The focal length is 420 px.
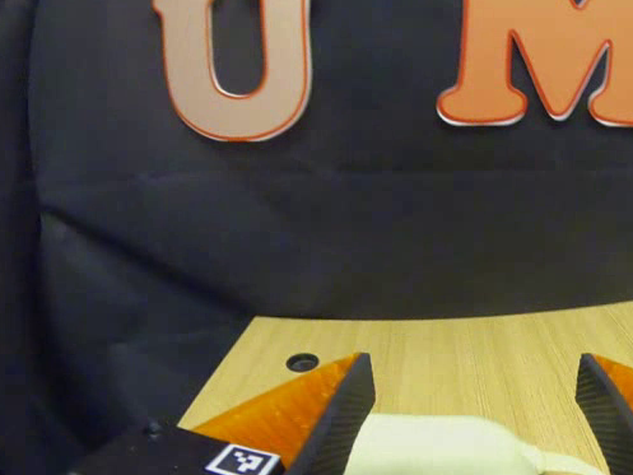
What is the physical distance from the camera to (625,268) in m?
0.489

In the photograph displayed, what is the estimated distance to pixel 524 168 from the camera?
47.4 cm

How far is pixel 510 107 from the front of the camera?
16.80 inches

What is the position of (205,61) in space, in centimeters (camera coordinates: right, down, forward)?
(-17.9, -26.7, 52.5)

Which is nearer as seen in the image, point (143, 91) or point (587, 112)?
point (587, 112)

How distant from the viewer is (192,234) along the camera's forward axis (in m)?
0.682

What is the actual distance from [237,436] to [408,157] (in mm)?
473

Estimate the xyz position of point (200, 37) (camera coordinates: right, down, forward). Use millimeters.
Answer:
(-192, -302, 508)

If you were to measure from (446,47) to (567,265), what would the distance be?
1.315ft

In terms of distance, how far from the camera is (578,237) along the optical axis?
49.3 cm

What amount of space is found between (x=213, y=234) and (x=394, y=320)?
331 mm

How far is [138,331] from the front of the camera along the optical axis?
0.819m

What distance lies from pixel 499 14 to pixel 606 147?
241mm

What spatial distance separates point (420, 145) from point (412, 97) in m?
0.074

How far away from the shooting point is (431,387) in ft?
1.556

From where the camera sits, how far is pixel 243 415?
11.7cm

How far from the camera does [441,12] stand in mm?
402

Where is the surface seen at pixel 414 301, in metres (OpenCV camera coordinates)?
(0.149, 0.115, 0.622)

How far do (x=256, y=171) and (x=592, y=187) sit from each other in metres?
0.480

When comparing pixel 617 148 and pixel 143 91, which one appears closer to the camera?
pixel 617 148
